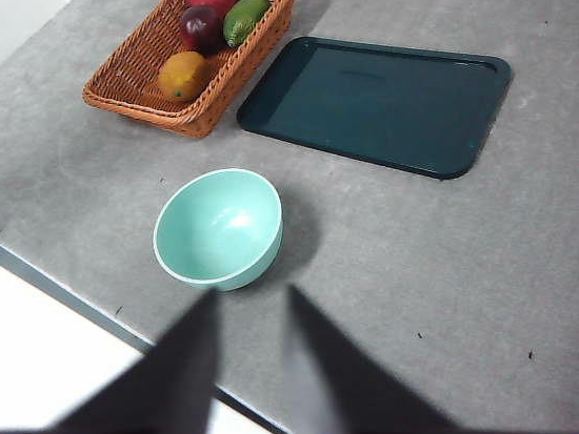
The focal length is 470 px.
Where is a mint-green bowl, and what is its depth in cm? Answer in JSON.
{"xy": [220, 227], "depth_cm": 46.5}
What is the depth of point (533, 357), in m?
0.332
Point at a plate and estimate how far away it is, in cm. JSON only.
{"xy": [374, 104], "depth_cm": 51.3}
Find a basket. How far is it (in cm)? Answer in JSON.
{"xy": [132, 84], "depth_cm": 63.5}
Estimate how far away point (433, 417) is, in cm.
6.9
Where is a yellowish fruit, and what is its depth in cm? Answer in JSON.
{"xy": [182, 76], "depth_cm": 56.0}
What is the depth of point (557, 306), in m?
0.347
